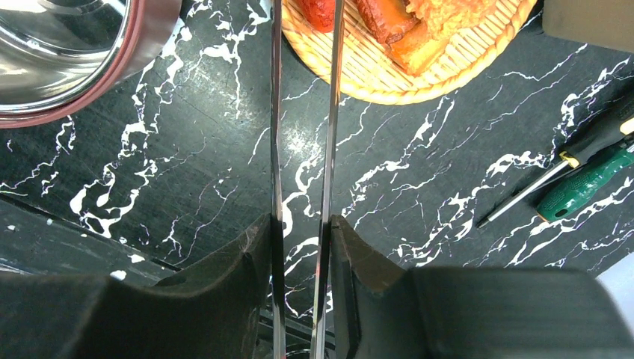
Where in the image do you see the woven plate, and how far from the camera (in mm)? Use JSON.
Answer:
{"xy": [389, 83], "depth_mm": 227}

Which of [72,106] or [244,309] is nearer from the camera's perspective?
[244,309]

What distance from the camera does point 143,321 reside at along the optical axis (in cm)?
3.7

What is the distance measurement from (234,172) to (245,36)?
10.4 cm

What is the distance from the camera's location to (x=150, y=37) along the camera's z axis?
0.152 meters

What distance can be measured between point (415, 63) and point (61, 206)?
0.292m

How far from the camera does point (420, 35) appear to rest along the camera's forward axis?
20.1cm

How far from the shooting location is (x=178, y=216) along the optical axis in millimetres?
280

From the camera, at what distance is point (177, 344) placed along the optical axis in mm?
46

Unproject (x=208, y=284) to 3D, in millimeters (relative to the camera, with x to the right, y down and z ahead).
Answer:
(-23, 21, 68)

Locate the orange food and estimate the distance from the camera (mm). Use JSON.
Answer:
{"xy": [396, 30], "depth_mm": 188}

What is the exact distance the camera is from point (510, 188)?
31.3 centimetres

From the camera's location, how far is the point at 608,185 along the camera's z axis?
1.080 feet

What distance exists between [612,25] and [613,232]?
293 millimetres

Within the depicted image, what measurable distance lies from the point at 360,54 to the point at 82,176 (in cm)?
23.0

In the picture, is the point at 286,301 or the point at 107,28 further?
the point at 286,301

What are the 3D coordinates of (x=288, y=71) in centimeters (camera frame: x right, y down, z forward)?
(-2.1, -8.0, 23.3)

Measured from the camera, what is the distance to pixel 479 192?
1.020ft

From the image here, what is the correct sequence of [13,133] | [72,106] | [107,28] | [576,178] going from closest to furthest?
[72,106] < [107,28] < [13,133] < [576,178]
